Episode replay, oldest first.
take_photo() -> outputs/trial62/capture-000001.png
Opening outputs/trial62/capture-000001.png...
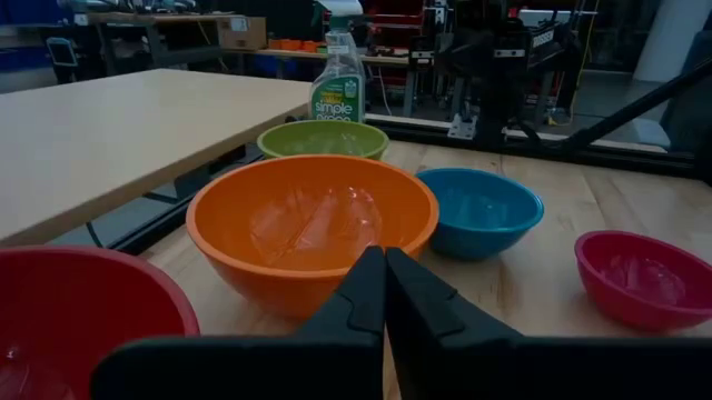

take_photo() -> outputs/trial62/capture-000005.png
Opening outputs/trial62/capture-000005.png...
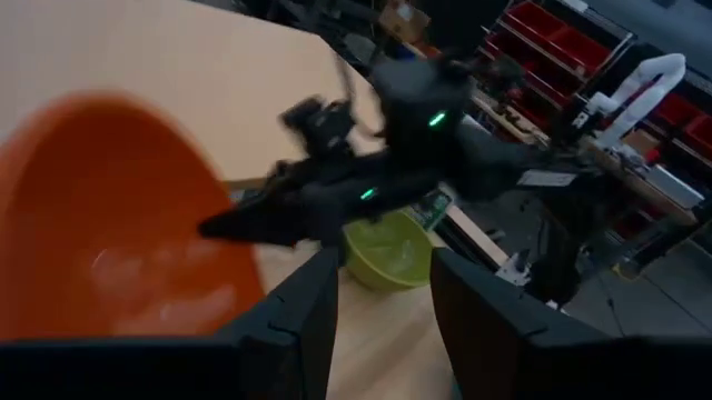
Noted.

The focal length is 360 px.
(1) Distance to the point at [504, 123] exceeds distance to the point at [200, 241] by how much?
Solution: 101.3 inches
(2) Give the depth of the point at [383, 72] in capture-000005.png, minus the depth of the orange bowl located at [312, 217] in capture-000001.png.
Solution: -5.6 inches
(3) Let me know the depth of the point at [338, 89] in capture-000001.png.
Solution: 25.5 inches
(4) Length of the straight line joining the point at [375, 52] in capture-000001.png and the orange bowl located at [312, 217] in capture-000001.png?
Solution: 117.6 inches
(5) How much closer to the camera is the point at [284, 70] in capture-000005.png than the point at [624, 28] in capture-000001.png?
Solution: 127.0 inches
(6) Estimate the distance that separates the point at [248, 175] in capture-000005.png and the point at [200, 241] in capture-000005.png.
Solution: 12.9 inches
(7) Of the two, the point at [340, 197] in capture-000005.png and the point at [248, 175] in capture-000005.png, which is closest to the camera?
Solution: The point at [340, 197] in capture-000005.png
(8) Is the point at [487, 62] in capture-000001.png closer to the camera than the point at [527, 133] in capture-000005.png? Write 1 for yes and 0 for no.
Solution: 1
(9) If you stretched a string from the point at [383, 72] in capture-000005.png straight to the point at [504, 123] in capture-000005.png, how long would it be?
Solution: 114.2 inches
